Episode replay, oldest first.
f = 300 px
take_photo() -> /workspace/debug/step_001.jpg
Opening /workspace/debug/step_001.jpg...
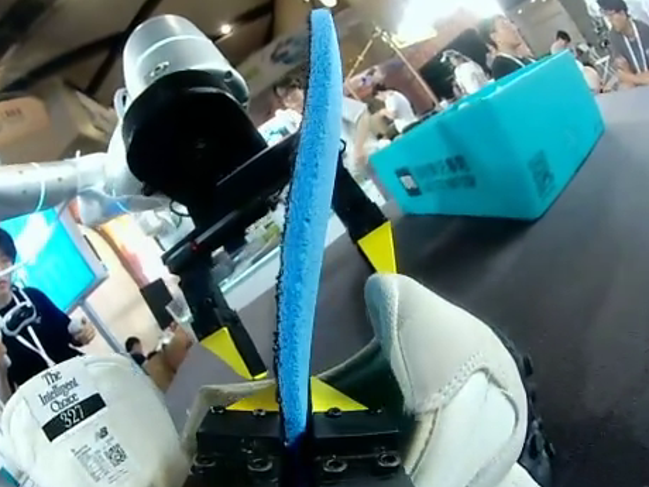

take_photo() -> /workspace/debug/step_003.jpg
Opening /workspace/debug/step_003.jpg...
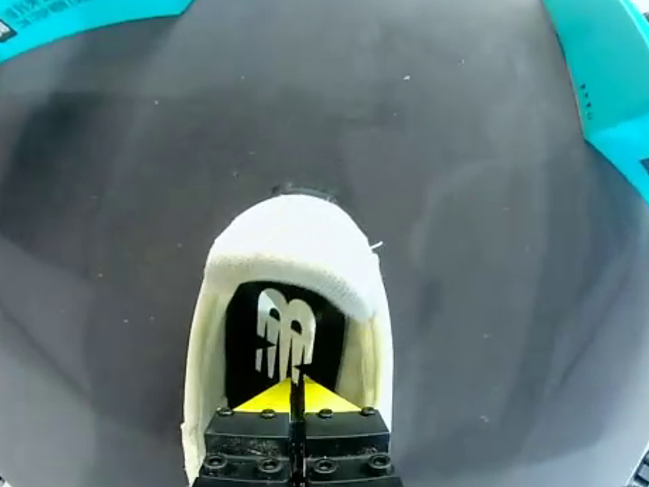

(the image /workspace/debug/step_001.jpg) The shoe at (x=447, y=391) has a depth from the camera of 70 millimeters.
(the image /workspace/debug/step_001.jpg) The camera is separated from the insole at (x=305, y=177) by 65 millimeters.
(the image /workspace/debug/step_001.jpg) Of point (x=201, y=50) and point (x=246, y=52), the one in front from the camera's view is point (x=201, y=50).
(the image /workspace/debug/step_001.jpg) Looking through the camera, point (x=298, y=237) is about 67 millimeters away.
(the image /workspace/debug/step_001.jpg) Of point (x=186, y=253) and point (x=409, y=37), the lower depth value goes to point (x=186, y=253).
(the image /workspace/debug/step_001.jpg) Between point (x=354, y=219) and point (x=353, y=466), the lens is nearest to point (x=353, y=466).
